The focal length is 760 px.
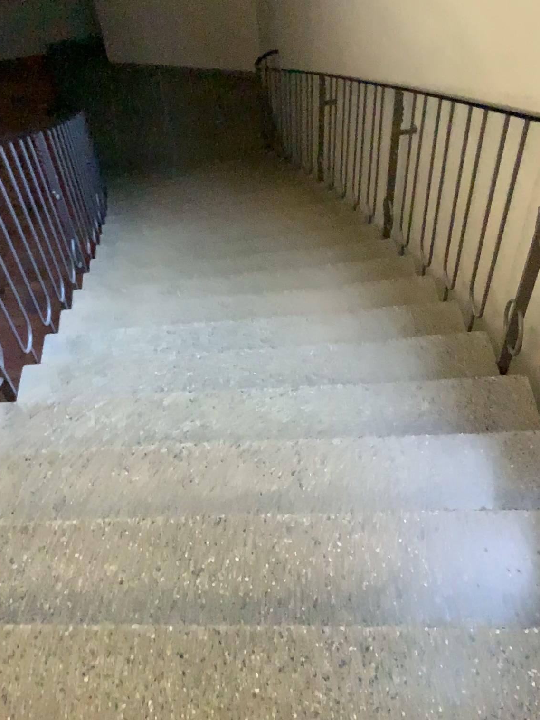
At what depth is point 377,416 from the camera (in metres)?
2.21

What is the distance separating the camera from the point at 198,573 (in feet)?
5.23

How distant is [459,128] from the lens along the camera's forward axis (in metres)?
2.89

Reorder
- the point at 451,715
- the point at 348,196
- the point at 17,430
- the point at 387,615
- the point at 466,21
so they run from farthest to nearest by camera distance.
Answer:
the point at 348,196 > the point at 466,21 > the point at 17,430 > the point at 387,615 > the point at 451,715

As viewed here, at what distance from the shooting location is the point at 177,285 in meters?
3.54

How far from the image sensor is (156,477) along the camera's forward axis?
1966 millimetres

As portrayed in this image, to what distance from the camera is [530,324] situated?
2.29 meters

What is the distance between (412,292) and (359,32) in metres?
1.82

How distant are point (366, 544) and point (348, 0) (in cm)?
362

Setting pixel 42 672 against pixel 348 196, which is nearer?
pixel 42 672

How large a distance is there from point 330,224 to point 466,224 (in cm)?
179

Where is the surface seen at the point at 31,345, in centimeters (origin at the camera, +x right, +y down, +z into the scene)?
(-84, -5, 268)

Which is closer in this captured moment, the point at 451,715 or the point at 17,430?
the point at 451,715

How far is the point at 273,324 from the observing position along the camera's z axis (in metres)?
2.98

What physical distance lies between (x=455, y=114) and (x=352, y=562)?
6.64 ft

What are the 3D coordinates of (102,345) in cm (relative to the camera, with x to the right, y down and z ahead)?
(-62, -5, 282)

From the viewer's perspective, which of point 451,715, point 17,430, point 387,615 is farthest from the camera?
point 17,430

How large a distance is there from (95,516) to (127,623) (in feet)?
1.27

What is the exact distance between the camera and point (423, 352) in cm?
264

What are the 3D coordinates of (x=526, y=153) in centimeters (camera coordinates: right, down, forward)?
(75, -61, 222)

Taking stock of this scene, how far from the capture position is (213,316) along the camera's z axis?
3.09m

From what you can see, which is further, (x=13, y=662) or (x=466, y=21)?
(x=466, y=21)

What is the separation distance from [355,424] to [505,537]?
2.09ft
